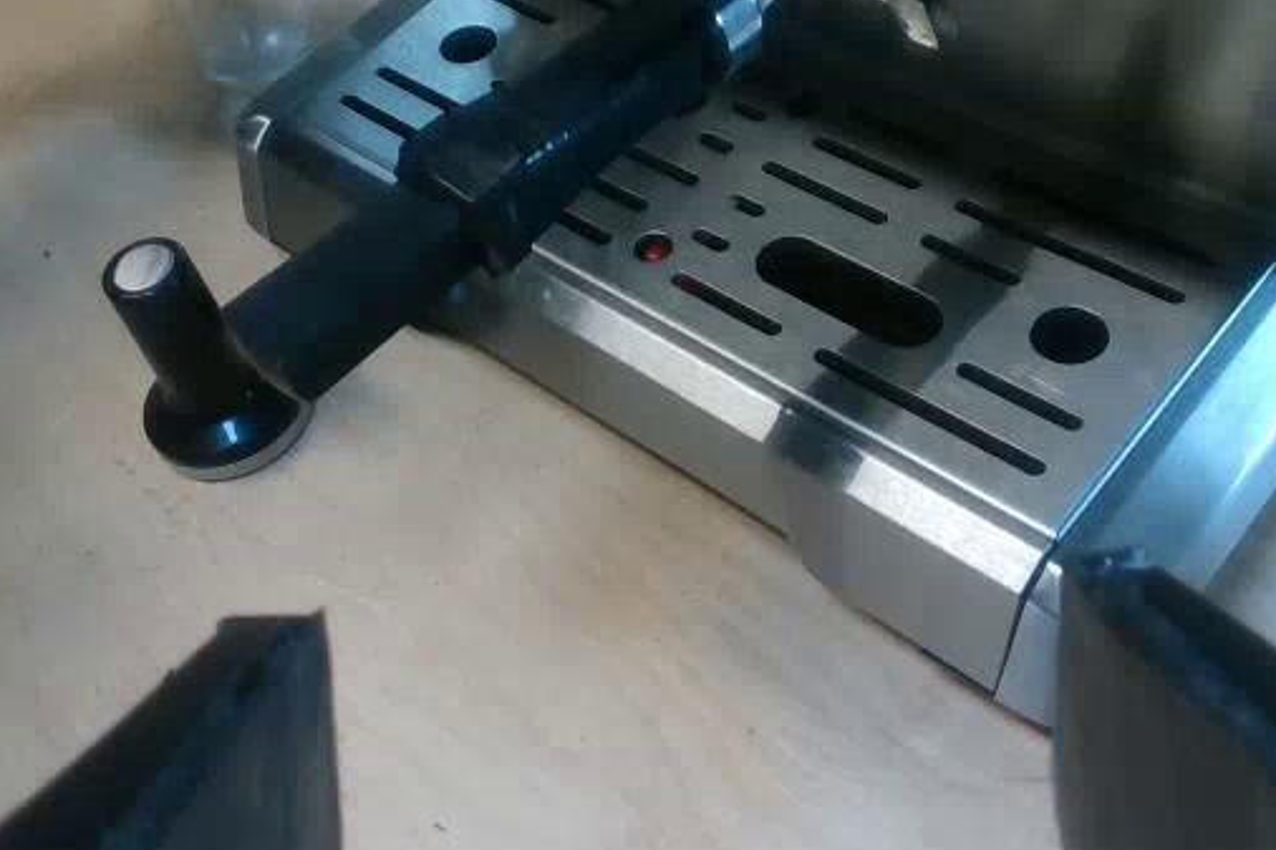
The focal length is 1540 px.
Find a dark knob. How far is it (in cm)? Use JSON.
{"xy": [218, 422], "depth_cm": 46.4}
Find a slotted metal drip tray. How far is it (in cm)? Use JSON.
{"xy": [957, 334], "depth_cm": 38.9}
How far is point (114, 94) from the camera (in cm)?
60.1
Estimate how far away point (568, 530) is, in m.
0.438
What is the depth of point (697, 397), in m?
0.396
